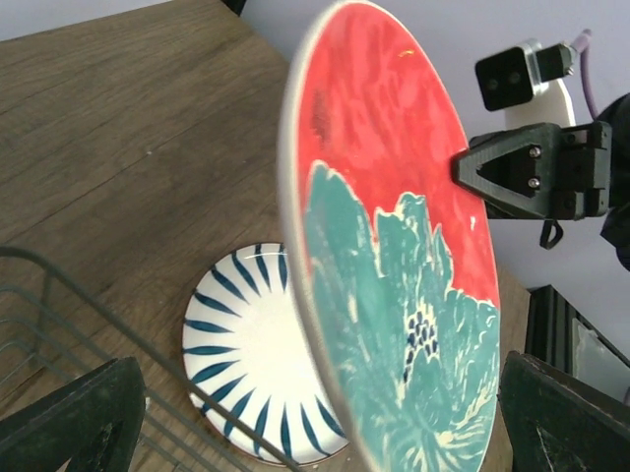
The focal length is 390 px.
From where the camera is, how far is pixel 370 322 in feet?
0.474

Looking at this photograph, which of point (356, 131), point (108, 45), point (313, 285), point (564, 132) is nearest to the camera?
point (313, 285)

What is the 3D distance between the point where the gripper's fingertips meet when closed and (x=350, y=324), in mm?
36

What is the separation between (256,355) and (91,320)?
135 mm

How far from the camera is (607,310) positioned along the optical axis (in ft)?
2.208

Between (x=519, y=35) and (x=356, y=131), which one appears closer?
(x=356, y=131)

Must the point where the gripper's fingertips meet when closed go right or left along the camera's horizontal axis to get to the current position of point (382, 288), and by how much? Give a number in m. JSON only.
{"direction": "right", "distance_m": 0.026}

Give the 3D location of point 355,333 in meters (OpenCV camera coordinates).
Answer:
(0.013, 0.032, 0.131)

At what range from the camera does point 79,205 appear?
0.330m

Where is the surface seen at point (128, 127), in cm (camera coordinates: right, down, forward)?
(-19.5, -11.5, 39.3)

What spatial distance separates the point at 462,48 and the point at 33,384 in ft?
1.972

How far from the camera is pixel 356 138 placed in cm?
15.6

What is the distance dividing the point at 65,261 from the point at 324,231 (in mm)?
273

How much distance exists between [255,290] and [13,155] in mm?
235

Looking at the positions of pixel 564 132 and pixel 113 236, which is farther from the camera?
pixel 113 236

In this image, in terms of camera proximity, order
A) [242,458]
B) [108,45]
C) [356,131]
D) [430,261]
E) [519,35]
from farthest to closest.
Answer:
[519,35] > [108,45] > [242,458] > [430,261] > [356,131]

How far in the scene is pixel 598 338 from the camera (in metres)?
0.688

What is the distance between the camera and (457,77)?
1.825ft

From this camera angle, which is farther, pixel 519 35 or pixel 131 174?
pixel 519 35

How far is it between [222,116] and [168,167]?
0.112 m

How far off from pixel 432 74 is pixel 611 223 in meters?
0.217

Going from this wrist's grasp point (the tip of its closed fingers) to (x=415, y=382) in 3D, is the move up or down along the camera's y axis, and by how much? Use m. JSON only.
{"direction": "down", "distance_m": 0.028}

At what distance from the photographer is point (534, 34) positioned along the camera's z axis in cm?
49.0

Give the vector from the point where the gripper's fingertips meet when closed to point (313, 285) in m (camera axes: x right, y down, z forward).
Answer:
(-0.002, -0.022, 0.008)

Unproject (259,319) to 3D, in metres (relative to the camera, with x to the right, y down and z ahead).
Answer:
(-0.055, 0.074, 0.359)

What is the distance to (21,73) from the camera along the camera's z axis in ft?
1.178

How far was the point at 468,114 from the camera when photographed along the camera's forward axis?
0.579m
